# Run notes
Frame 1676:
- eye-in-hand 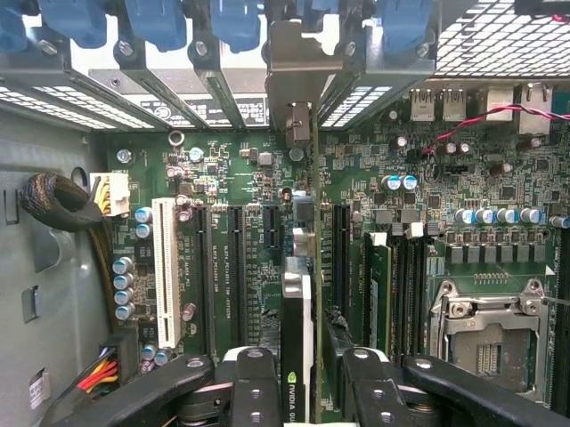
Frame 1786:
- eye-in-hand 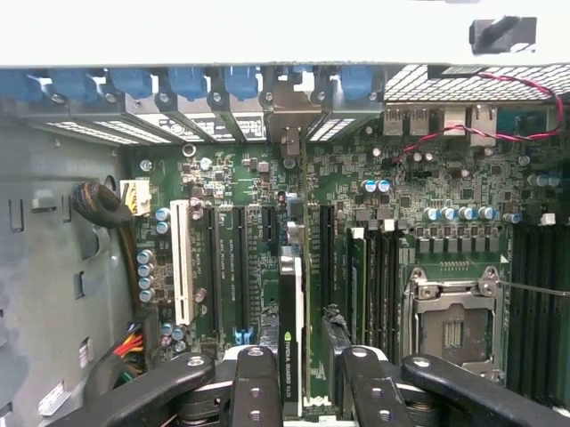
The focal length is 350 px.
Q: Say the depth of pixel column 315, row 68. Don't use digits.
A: One hundred thirty-two millimetres.
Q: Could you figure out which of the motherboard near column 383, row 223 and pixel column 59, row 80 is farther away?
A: The motherboard near column 383, row 223.
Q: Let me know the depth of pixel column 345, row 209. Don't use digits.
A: Two hundred fifty-two millimetres.
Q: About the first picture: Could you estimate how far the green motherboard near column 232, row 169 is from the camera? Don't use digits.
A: Two hundred six millimetres.
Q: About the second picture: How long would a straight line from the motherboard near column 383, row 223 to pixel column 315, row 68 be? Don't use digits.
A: One hundred thirty-four millimetres.
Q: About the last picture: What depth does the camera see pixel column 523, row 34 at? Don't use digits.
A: Ninety-seven millimetres.
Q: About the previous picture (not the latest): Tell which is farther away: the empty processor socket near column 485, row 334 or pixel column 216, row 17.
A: The empty processor socket near column 485, row 334.
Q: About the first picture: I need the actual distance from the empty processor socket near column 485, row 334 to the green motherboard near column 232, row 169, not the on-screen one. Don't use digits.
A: One hundred eighty-seven millimetres.
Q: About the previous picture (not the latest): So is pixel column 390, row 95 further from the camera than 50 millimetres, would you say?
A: Yep.
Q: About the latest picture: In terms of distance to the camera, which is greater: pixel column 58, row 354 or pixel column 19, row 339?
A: Pixel column 58, row 354.
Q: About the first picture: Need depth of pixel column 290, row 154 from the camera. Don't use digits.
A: Two hundred five millimetres.
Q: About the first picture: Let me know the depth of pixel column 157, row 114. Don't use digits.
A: One hundred sixty-two millimetres.
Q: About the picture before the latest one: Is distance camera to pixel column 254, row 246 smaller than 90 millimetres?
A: Nope.
